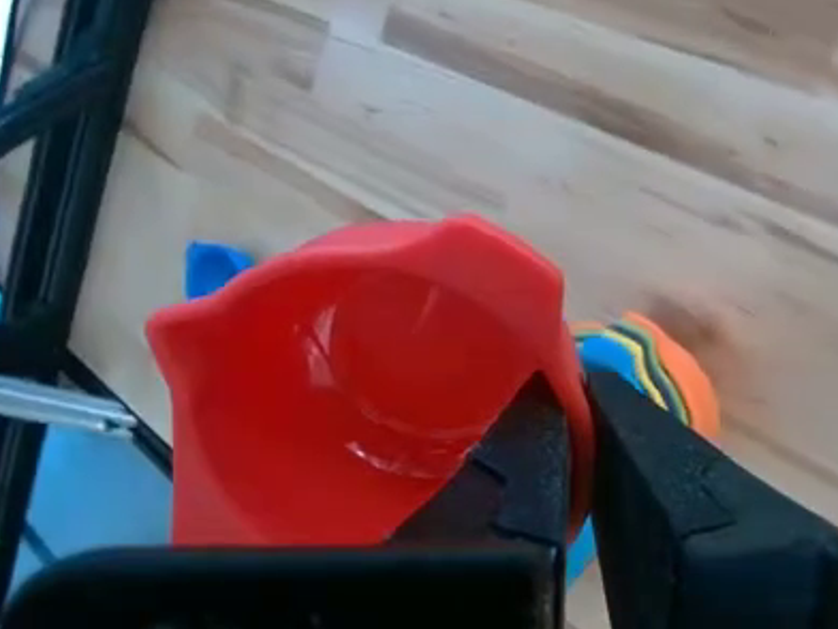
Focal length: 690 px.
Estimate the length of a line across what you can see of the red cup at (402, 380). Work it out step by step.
Real size ~ 6.3 cm
Edge pixels: (172, 391), (580, 373)
Apparent size = sqrt((580 - 172)**2 + (391 - 373)**2) = 408 px
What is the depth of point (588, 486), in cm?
8.9
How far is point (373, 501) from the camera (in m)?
0.12
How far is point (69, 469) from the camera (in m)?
0.56
